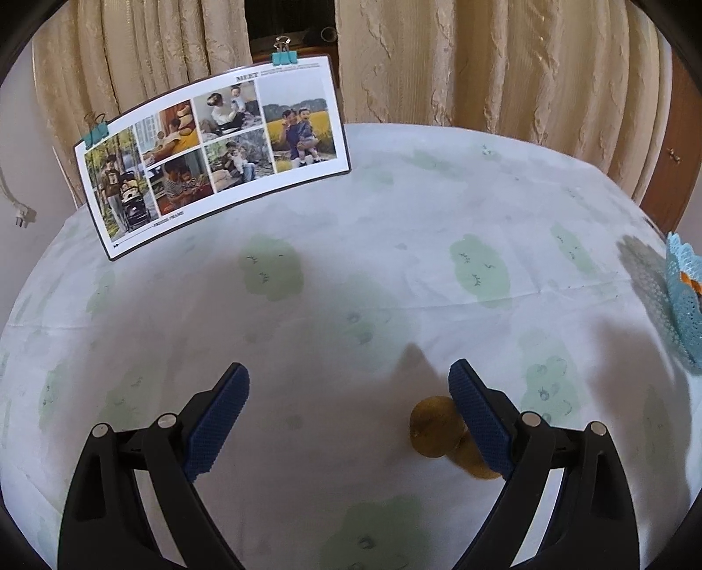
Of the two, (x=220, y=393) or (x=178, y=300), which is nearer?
(x=220, y=393)

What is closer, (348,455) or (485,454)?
(485,454)

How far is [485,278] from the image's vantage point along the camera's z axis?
0.174m

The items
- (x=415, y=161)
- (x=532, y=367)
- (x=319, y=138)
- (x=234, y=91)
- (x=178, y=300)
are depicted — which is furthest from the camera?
(x=415, y=161)

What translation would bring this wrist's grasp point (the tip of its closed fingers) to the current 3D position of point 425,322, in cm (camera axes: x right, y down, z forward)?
(4.5, -1.5, 2.2)

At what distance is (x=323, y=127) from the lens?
0.247 meters

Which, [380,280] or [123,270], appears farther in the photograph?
[123,270]

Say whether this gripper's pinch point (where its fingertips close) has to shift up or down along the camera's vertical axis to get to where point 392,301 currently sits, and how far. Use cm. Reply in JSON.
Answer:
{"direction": "up", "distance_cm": 2.7}

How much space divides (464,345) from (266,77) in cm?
28.9

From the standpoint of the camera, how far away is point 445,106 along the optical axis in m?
0.432

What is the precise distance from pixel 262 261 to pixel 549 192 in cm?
35.2

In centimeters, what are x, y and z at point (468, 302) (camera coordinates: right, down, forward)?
(7.7, 0.8, 16.1)

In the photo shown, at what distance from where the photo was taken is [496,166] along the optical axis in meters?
0.300

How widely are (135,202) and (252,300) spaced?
184 mm

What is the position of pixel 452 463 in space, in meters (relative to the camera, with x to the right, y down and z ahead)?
(0.048, 0.081, 0.100)

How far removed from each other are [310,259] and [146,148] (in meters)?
0.207

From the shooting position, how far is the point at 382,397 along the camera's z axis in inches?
4.95

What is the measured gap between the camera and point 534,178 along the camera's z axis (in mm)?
286

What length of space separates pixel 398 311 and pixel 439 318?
0.025m

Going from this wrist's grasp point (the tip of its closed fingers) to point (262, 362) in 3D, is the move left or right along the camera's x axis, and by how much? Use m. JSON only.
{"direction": "left", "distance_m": 0.047}

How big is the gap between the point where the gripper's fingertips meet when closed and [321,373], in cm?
1.7

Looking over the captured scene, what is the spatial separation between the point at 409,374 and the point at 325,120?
0.255 meters

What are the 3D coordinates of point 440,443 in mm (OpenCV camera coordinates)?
(38, 64, 95)

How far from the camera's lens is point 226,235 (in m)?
0.219

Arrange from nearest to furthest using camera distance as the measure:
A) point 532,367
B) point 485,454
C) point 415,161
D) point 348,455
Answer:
point 485,454 < point 348,455 < point 532,367 < point 415,161

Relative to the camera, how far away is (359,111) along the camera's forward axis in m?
0.506

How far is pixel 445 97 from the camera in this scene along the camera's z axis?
16.39 inches
